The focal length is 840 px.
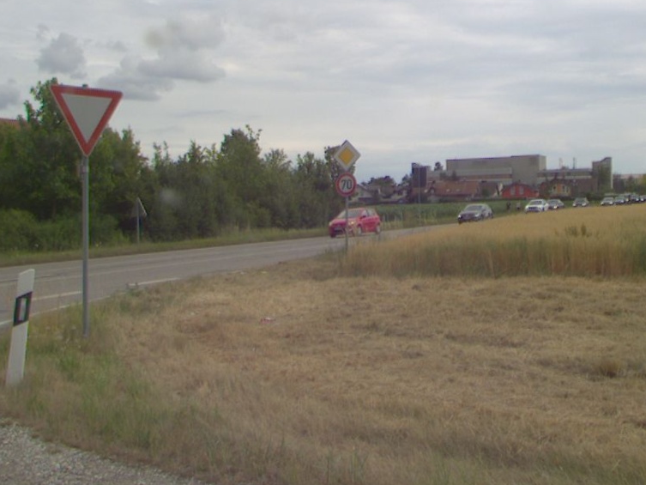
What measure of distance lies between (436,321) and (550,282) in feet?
16.4

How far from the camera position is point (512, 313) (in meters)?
11.7

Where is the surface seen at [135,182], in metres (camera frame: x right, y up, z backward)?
(-10.15, 3.20, -46.50)

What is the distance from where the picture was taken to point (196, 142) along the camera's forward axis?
55.6 meters

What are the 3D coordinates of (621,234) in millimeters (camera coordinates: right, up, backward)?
(6891, 175, -19062)

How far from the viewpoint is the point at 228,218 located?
5389 centimetres

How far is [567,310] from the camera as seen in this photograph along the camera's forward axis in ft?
38.9

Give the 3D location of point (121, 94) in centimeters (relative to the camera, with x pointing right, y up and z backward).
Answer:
(-227, 160, -960)

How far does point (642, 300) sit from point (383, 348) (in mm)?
5527

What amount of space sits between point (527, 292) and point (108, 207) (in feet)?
120

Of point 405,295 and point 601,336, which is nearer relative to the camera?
point 601,336

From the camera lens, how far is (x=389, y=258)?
720 inches

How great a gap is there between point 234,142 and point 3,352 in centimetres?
5065

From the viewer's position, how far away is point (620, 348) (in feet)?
29.2

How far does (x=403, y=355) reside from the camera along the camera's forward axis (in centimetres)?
882

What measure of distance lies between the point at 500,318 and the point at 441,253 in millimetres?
6888

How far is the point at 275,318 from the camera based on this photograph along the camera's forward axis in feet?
37.3

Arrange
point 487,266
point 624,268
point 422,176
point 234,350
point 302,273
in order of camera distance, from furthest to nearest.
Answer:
point 422,176 > point 302,273 > point 487,266 > point 624,268 > point 234,350

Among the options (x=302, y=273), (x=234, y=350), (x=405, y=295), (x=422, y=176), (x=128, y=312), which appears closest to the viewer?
(x=234, y=350)

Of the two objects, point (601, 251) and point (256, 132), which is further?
point (256, 132)

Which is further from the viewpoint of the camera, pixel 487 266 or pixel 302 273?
pixel 302 273

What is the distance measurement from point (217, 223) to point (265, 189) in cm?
903

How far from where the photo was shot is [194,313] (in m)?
12.4
